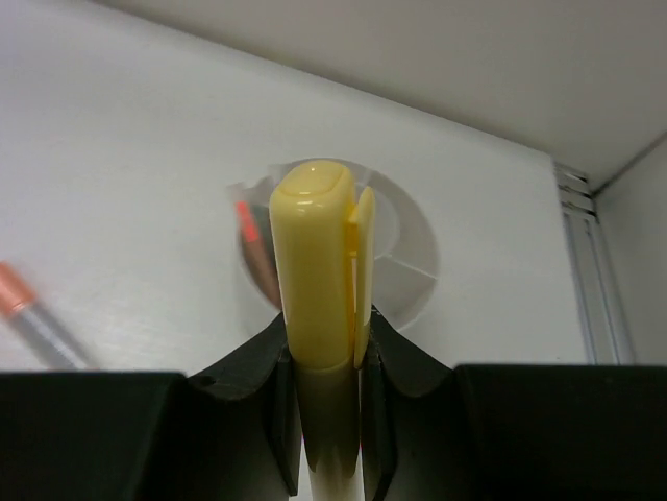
Query: In three-dimensional space, how far apart are the spot at (447, 118) and the yellow marker located at (313, 261)?
Result: 20.8 in
Query: Can you estimate how far the spot at (270, 114) is from the dish located at (409, 280)?
Result: 10.6 in
Query: Tell me the distance from the camera to the yellow marker located at (313, 261).
Result: 3.3 in
Query: how much farther is the spot at (94, 50) compared to the dish located at (409, 280)
Result: 5.7 in
